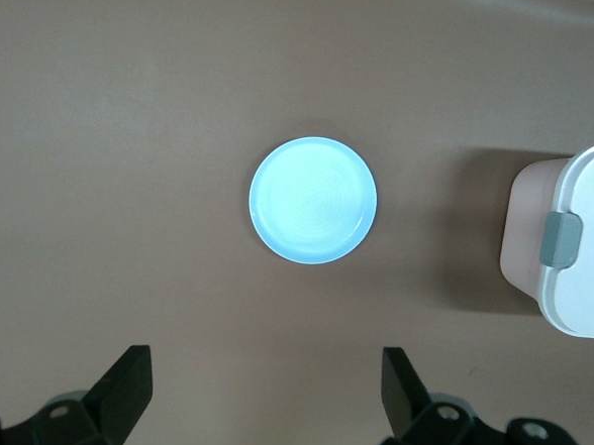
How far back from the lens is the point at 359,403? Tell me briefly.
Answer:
That's 644 mm.
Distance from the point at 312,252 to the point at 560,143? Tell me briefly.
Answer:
It comes to 412 mm.
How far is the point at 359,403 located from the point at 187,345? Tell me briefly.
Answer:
~295 mm
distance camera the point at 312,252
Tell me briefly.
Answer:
594 mm, roughly.
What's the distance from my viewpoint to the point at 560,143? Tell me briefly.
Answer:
Around 597 mm.
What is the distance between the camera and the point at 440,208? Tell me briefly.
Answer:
That's 602 mm.
